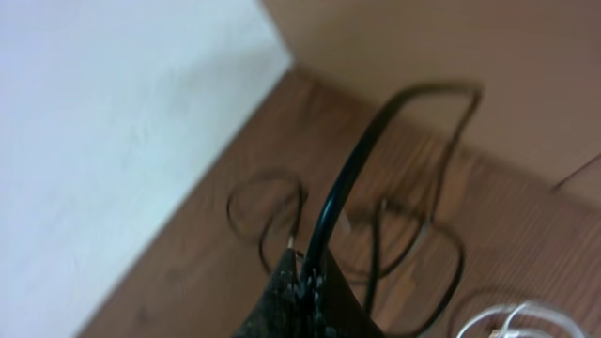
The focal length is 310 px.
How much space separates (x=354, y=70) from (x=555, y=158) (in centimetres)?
24.6

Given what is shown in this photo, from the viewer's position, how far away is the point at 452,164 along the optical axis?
382mm

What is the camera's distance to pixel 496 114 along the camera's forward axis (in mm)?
303

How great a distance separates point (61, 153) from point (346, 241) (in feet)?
1.15

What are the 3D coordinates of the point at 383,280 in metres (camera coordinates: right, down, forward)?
(0.102, 0.134, 0.361)

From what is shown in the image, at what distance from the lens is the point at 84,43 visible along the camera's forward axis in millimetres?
304

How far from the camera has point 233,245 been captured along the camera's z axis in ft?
1.46

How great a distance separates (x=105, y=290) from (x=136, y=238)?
3.97 inches

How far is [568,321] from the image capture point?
293 millimetres

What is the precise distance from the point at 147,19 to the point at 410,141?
353 millimetres

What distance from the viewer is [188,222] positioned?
0.49 metres

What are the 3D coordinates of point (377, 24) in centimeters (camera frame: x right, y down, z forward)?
(8.0, -14.2, 30.2)

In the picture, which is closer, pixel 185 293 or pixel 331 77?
pixel 185 293

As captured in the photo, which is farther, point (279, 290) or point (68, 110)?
point (68, 110)

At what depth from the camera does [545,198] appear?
1.103 feet

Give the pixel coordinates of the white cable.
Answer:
(508, 323)

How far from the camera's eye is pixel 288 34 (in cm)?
45.4

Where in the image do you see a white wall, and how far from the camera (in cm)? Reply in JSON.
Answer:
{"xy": [112, 122], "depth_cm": 36.2}

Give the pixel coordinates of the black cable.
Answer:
[370, 141]

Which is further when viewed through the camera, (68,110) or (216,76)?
(216,76)
